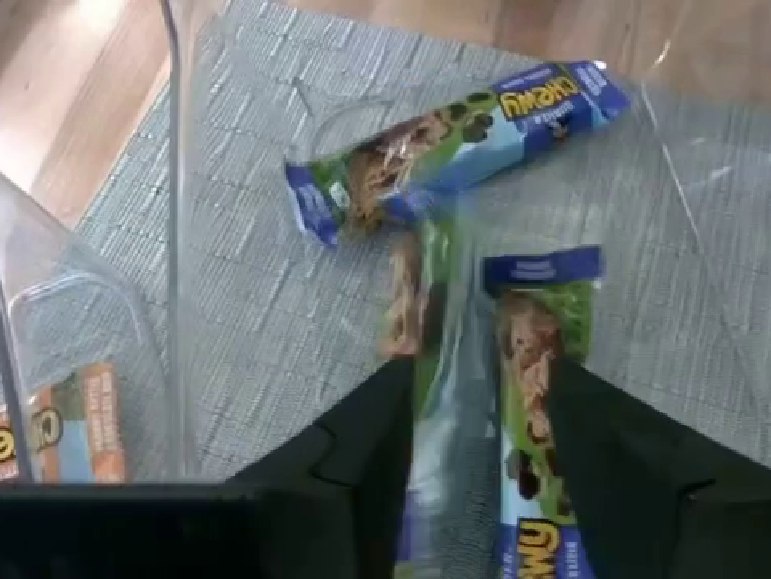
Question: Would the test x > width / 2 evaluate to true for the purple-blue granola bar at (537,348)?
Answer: Yes

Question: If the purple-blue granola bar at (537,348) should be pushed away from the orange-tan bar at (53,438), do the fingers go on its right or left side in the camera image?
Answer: Left

